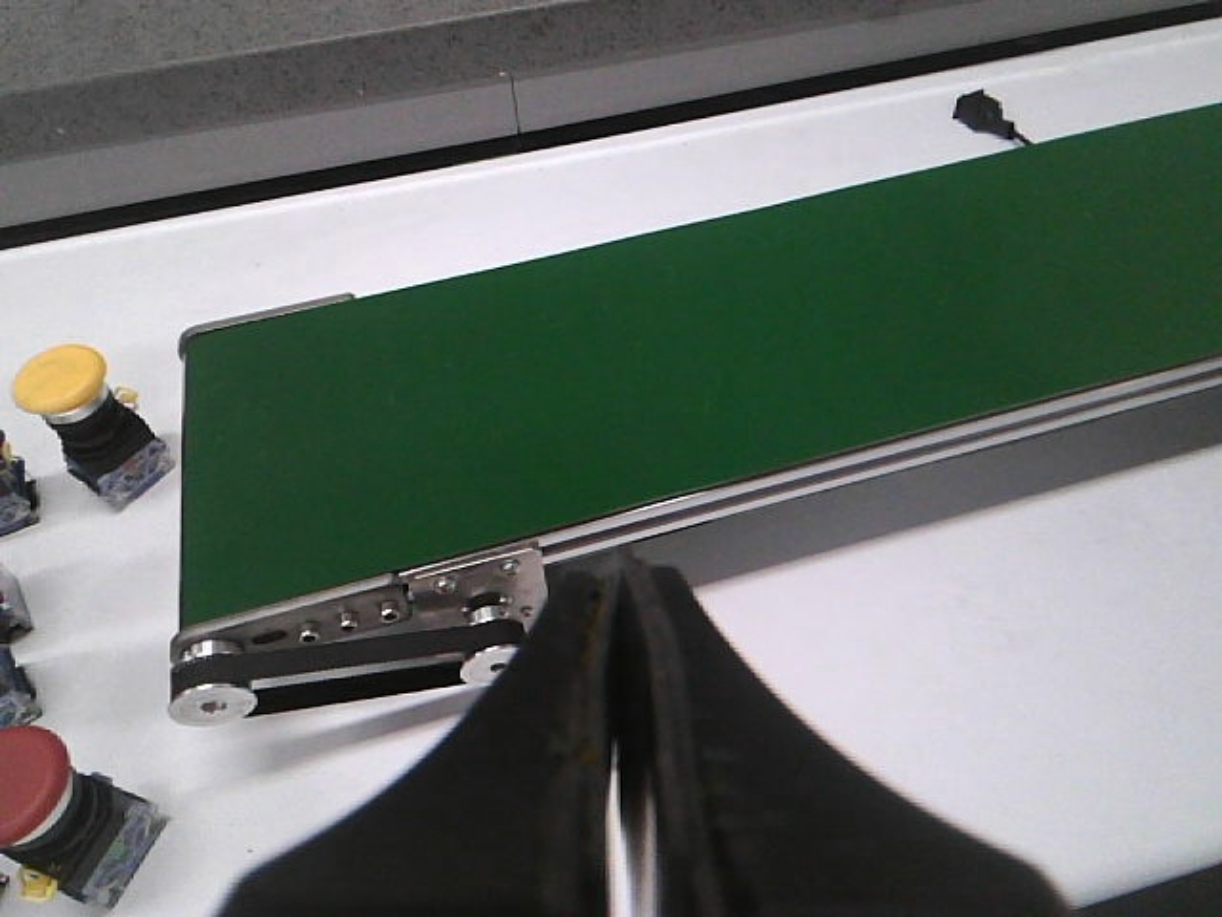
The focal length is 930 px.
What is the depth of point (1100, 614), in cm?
38.8
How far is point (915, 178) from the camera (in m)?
0.464
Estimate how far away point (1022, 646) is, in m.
0.381
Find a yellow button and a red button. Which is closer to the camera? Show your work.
Yellow button: at (62, 381), depth ≈ 39.9 cm
Red button: at (35, 772), depth ≈ 29.2 cm
Comparison: 29.2 < 39.9
Closer to the camera: red button
